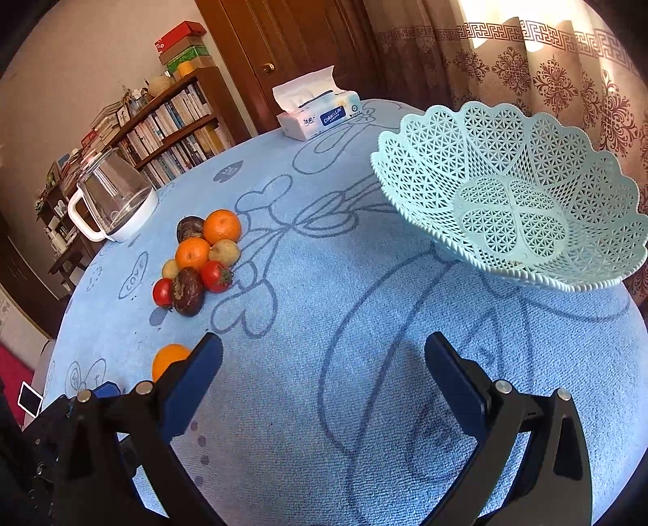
**Question:** Depth order question: does the point at (190,374) come after the point at (242,203) going away from the camera? True or false?
**Answer:** false

**Question:** How far from the point at (210,317) is the point at (202,300) in centimetres?
**Answer:** 1.8 cm

**Question:** what is distance of the point at (238,117) to the camera
Measure in centimetres.
**Answer:** 115.0 cm

